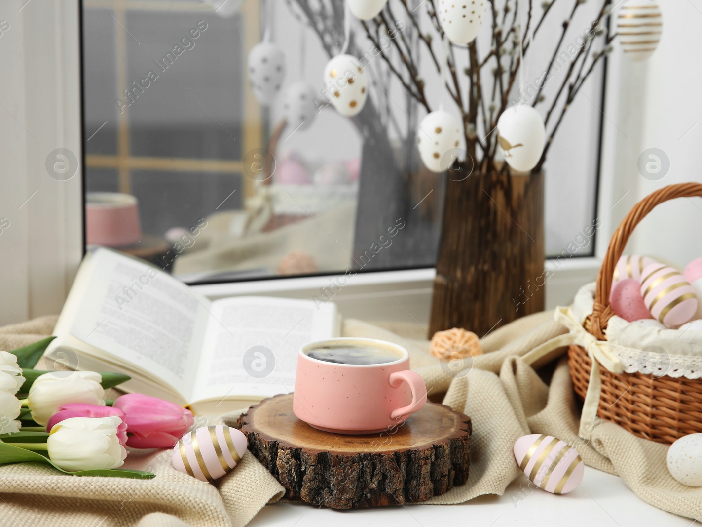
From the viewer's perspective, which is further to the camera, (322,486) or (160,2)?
(160,2)

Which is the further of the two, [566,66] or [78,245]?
[566,66]

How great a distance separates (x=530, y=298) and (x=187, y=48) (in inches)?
26.9

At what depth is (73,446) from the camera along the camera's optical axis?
0.59m

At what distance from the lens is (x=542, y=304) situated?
3.60 feet

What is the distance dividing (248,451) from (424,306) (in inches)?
24.5

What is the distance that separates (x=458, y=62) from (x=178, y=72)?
19.7 inches

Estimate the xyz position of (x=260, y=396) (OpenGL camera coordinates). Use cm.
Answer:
(-11, -16, -81)

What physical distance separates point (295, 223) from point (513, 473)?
65 centimetres

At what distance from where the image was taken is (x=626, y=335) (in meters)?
0.74

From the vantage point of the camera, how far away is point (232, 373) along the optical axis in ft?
2.81

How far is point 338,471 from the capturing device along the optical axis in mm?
605

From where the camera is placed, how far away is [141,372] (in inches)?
31.5

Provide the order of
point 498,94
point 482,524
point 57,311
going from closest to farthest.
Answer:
point 482,524 → point 57,311 → point 498,94

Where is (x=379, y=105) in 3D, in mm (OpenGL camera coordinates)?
(51, 284, -1212)

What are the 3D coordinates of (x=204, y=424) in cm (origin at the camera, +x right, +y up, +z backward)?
(-16, -17, -73)

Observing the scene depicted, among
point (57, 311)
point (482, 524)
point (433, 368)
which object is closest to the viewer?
point (482, 524)

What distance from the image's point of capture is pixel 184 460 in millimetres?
641

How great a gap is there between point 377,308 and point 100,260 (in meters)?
0.48

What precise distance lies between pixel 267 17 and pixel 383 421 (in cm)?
76

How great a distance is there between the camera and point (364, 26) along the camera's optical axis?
0.97m

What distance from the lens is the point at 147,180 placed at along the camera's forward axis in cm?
113

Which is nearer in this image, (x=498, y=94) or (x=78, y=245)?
(x=78, y=245)
